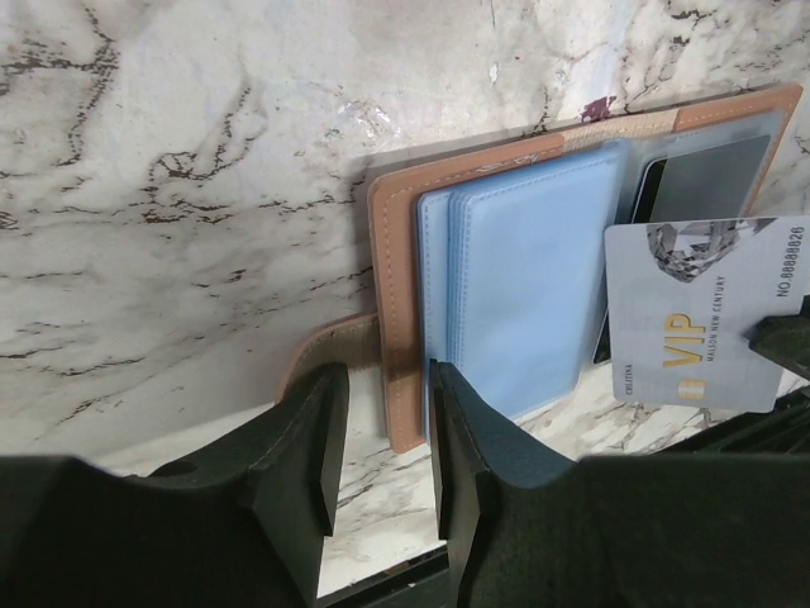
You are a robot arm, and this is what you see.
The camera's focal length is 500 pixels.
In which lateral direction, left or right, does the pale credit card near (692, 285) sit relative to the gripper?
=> right
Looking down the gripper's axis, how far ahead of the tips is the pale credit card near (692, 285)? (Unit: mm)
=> 26
